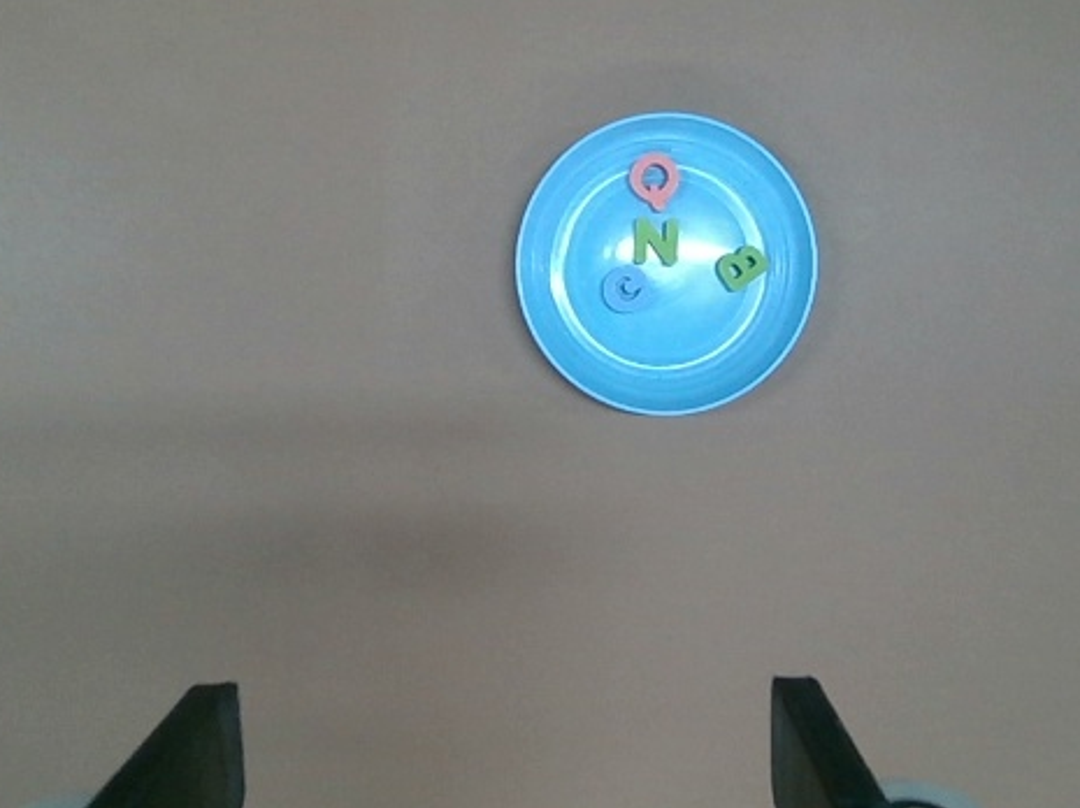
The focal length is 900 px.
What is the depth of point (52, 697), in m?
0.636
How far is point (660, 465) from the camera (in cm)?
62.2
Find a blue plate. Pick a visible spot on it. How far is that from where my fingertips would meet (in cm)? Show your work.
Where the fingertips would meet: at (506, 695), depth ≈ 16.4 cm
Blue plate: at (665, 235), depth ≈ 60.4 cm
Ahead = object depth - fingertip depth = 60.4 - 16.4 = 44.0 cm
Right of the fingertips ≈ 7.8 cm
Down from the fingertips ≈ -14.9 cm
Distance = sqrt(ahead^2 + right^2 + down^2) = sqrt(44.0^2 + 7.8^2 + (-14.9)^2) = 47.1 cm
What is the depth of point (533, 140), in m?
0.608
